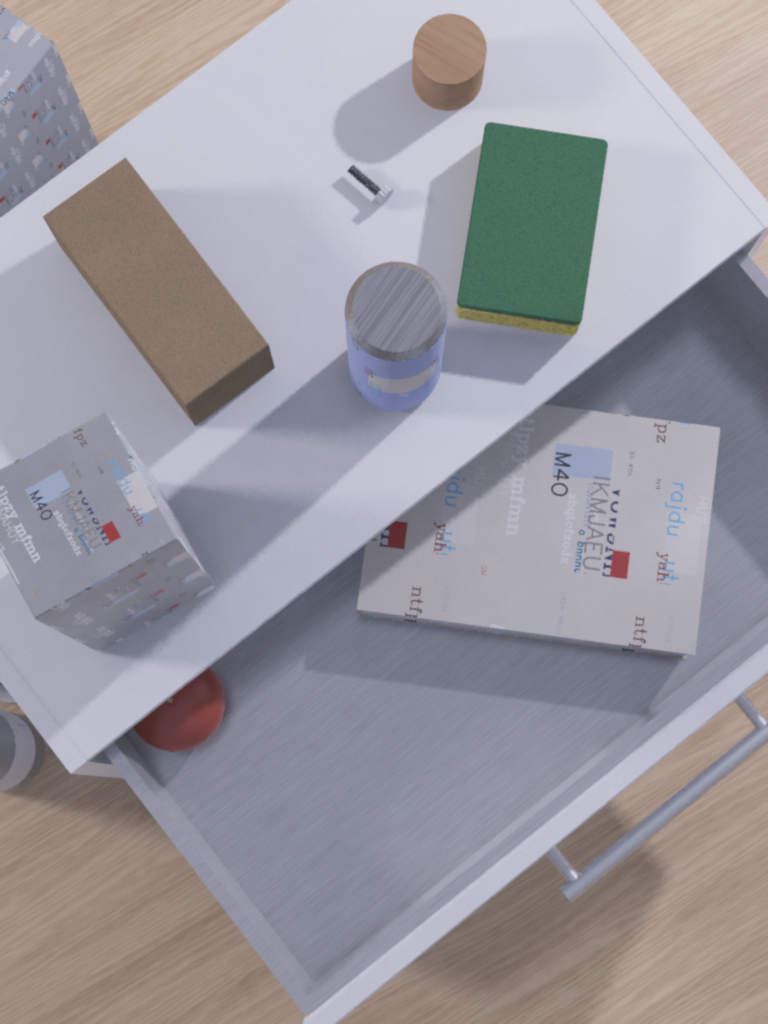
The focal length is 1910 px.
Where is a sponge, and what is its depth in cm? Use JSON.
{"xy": [531, 229], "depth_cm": 109.0}
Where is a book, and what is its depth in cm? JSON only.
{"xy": [560, 536], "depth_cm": 117.8}
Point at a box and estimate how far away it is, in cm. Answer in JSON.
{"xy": [95, 538], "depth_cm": 88.9}
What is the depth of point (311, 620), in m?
1.205
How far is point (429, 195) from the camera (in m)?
1.126
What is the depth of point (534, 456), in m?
1.185
